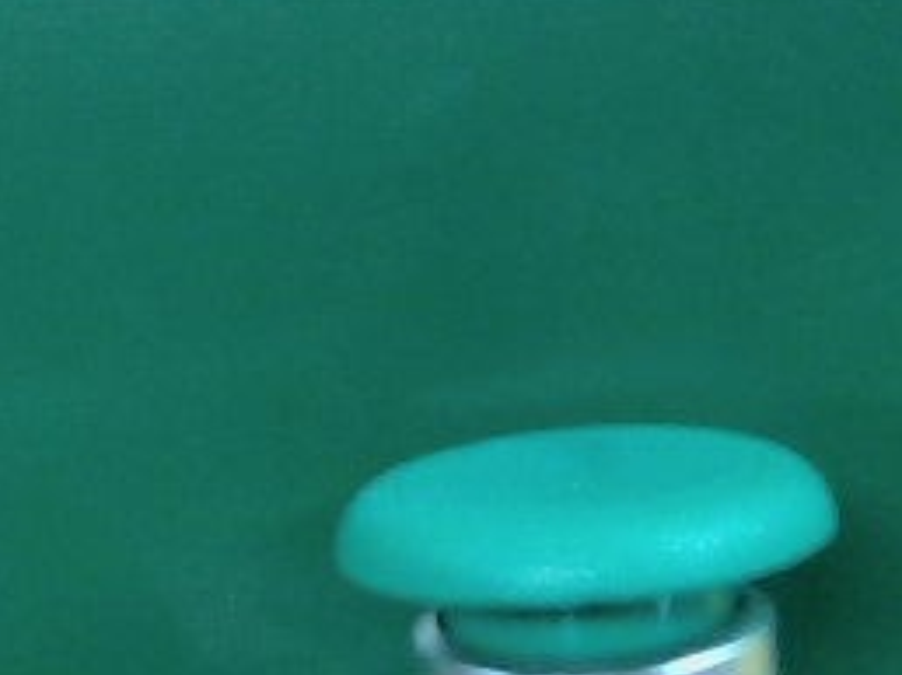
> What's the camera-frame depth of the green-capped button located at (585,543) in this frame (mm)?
127 millimetres, roughly.
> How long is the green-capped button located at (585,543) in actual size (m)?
around 0.042 metres
